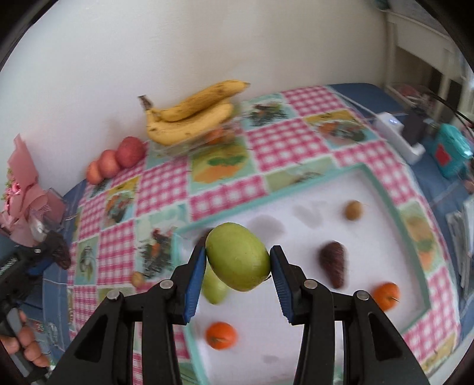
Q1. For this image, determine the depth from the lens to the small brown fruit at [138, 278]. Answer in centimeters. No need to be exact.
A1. 23cm

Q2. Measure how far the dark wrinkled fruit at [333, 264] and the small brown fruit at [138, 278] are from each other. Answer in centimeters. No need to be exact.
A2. 26cm

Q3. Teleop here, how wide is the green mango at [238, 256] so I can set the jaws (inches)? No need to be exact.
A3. 2in

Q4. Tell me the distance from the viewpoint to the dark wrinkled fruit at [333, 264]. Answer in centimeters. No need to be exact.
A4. 16cm

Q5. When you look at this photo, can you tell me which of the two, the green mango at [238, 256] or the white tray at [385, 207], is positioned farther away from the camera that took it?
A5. the white tray

